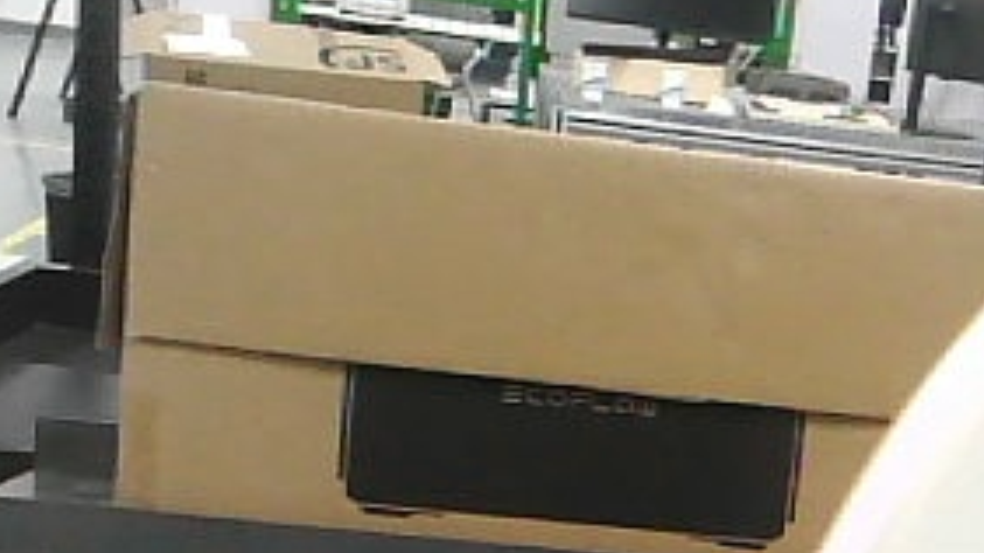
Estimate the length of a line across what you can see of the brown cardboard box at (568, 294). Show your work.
Real span ~ 22.2 cm
Edge pixels: (542, 541), (585, 137)
Apparent span = sqrt((585 - 542)**2 + (541 - 137)**2) = 406 px
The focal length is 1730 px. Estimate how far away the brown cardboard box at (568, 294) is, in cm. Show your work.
Distance from the camera = focal length * real span / apparent span = 1730 * 22.2 / 406 = 94.6 cm
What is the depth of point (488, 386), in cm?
92.0
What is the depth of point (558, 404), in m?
0.93
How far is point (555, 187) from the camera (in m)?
0.89
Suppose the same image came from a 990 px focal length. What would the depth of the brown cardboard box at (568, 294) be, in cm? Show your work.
Distance from the camera = focal length * real span / apparent span = 990 * 22.2 / 406 = 54.1 cm
